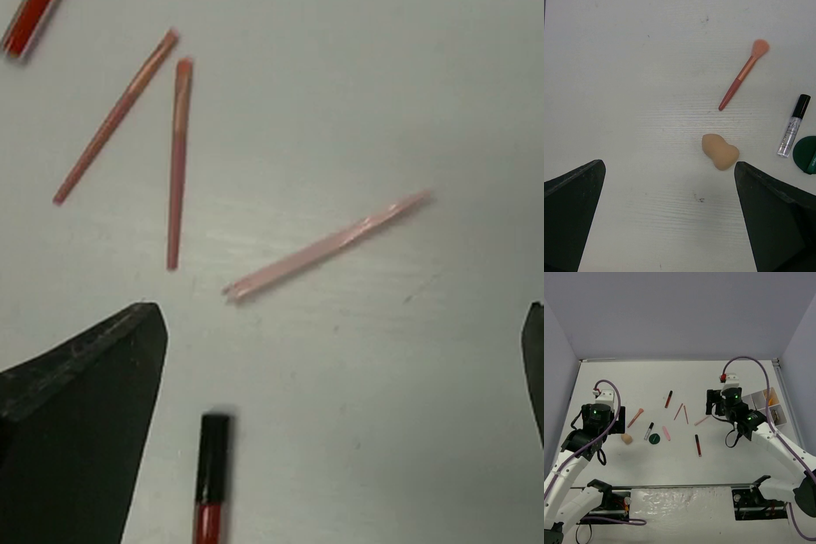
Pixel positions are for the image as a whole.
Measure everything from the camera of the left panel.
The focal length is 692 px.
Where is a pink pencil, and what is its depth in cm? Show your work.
Location: (326, 245)
Edges: (227, 297), (431, 197)
Apparent span = √((431 − 227)² + (297 − 197)²) = 227 px
Actual span ≈ 10.9 cm
Distance from the camera = focal length × actual span / apparent span = 692 × 10.9 / 227 = 33.2 cm
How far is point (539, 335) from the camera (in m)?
0.136
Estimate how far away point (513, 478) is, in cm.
30.4
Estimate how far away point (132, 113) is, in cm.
35.2
